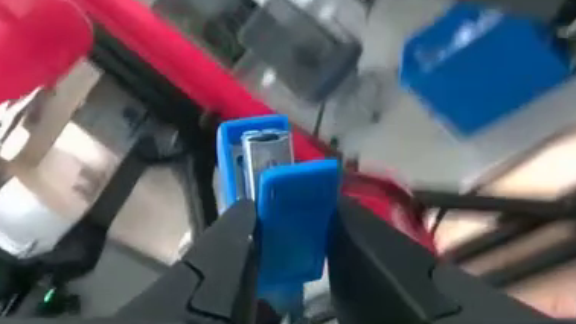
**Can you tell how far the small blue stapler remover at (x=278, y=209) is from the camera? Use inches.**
3.6 inches

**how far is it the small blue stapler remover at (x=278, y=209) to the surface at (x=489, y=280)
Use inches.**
20.5 inches

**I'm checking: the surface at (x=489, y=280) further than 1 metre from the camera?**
no

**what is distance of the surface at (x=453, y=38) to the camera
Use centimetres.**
220.4 centimetres

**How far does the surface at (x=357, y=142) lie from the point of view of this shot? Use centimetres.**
325.8 centimetres

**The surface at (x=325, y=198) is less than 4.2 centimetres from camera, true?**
no

